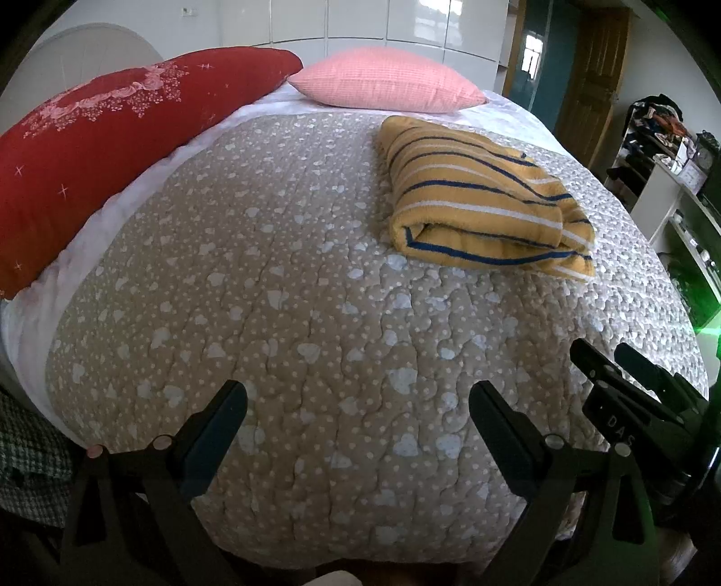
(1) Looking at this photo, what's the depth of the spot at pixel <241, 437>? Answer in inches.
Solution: 5.2 in
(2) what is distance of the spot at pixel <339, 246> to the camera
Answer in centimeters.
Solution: 22.4 cm
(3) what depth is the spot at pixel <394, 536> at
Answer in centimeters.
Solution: 10.6 cm
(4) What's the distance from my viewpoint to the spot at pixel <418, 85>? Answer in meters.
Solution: 0.430 m
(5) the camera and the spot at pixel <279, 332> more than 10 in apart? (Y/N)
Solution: N
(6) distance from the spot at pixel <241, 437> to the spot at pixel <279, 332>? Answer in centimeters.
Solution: 7.1 cm
